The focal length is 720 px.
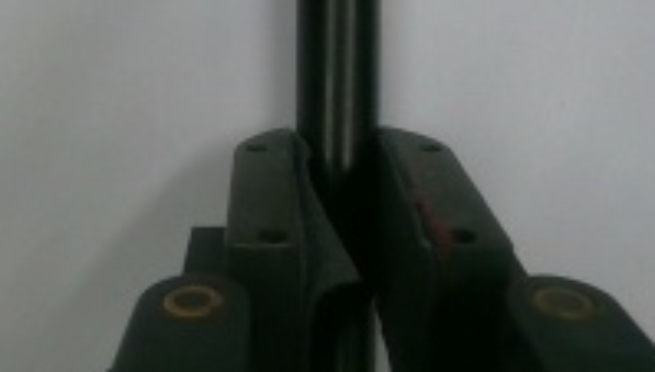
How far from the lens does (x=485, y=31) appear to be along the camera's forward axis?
116 millimetres

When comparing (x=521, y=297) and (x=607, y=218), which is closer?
(x=521, y=297)

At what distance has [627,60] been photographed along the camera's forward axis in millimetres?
120

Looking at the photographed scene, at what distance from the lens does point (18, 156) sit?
0.344ft

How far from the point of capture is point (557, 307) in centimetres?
7.2

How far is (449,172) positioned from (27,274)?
0.065 meters

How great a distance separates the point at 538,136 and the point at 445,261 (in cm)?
5.4

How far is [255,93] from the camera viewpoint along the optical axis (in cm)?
11.0

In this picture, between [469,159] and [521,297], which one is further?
[469,159]

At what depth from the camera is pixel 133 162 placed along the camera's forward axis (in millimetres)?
107

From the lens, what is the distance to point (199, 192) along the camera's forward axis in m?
0.109

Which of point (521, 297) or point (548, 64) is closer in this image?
point (521, 297)

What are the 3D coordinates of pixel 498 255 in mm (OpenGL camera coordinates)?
(17, -7, -72)

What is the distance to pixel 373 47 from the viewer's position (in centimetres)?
8.9

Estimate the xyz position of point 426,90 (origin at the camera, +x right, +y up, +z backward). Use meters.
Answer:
(0.015, 0.015, -0.115)

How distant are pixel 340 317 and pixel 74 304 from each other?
0.043 m

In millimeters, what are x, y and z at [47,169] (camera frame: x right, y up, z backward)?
(-43, 3, -106)

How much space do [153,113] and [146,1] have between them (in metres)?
0.017

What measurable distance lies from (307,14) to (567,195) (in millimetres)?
56

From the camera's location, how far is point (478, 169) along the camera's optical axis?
0.381ft

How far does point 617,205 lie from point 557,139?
1.4cm
